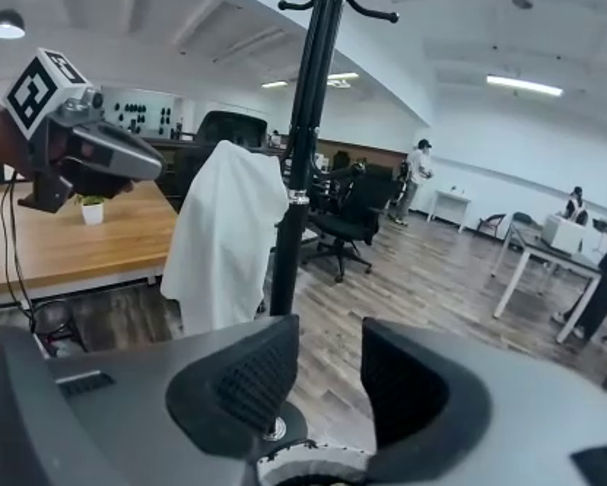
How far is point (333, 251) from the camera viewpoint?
2.131 m

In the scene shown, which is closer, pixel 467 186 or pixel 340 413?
pixel 340 413

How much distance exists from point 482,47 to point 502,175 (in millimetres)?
2481

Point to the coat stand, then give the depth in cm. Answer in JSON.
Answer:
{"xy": [307, 137], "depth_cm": 34.2}

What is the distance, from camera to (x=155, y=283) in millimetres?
1489

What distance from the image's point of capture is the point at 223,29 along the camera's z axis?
3.409 meters

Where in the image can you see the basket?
(282, 456)

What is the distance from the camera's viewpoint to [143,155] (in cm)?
19.7

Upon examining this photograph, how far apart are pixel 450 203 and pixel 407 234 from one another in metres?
1.856

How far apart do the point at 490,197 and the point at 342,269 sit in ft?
12.966

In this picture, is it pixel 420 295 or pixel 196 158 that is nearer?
pixel 196 158

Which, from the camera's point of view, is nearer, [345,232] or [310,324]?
[310,324]

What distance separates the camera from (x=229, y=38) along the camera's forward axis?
378.6 cm

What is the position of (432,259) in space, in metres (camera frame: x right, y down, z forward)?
(1.658, 0.242, 2.574)

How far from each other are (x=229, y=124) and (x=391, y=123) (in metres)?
5.119

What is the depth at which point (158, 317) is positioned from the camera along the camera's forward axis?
1237 millimetres

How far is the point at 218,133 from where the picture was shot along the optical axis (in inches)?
34.49

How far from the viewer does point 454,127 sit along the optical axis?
3.629m

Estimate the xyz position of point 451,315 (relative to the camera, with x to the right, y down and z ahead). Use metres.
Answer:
(1.203, 0.641, 1.569)
